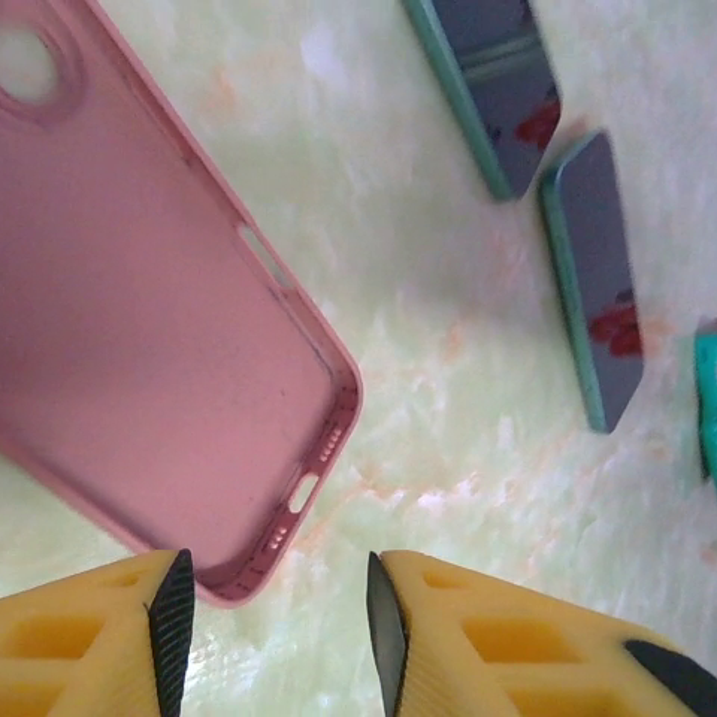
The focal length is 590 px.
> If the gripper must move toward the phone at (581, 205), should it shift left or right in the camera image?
right
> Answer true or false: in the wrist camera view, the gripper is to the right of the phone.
false
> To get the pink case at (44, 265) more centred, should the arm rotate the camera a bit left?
yes
